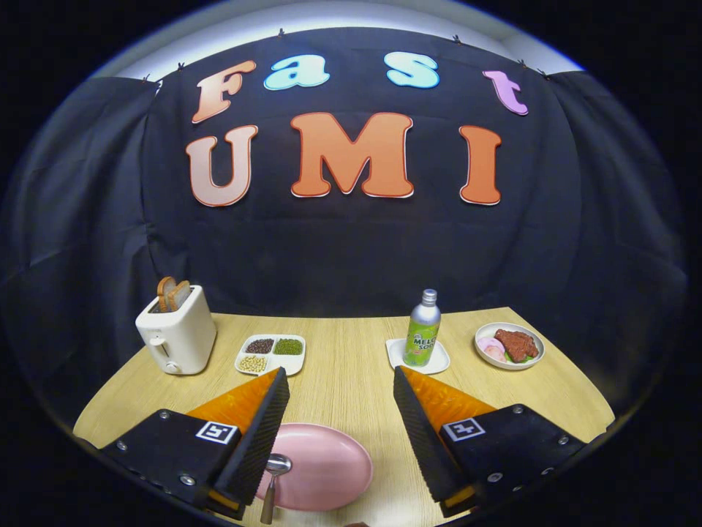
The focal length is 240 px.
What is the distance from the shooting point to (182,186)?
2.307 ft

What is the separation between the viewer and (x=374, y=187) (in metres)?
0.696

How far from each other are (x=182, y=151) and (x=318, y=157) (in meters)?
0.557

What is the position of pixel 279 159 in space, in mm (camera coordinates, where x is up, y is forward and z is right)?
(383, 672, -221)

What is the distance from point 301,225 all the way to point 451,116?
67.2 centimetres

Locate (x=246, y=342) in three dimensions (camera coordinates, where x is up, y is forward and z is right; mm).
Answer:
(-238, 555, -275)

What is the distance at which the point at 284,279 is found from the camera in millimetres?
812

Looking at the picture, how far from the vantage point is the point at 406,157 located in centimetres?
65.9

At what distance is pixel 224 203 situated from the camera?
2.380ft

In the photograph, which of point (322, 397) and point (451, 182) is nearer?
point (322, 397)

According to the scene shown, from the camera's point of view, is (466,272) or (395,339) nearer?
(395,339)

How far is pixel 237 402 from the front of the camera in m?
0.087

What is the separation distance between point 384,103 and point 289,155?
0.367 m

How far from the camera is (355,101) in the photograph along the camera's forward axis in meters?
0.601

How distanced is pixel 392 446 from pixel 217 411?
352mm

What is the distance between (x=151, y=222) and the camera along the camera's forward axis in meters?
0.724

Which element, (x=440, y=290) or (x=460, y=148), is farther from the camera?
(x=440, y=290)
